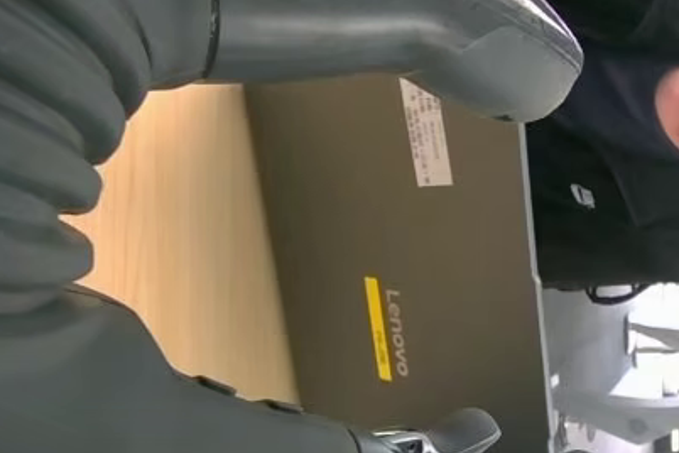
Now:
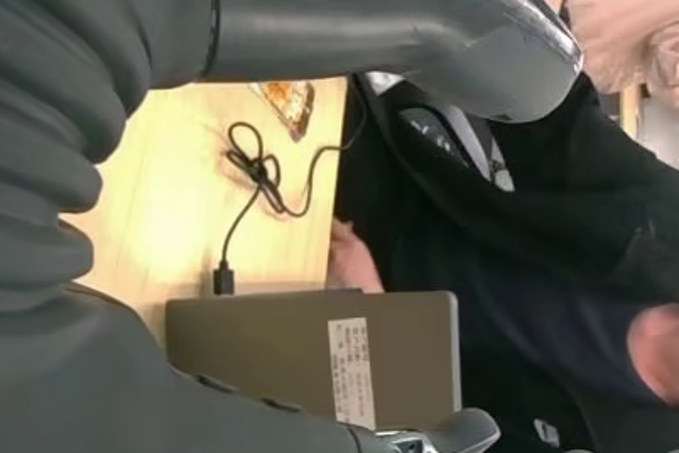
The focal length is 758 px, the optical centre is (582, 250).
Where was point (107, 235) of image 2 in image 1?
hidden
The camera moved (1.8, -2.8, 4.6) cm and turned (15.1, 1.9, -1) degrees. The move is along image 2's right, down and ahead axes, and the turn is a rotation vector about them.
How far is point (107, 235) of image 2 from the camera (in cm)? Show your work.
Match in image 1: hidden, so can't triangulate
Depth by eye ≈ 47.2 cm
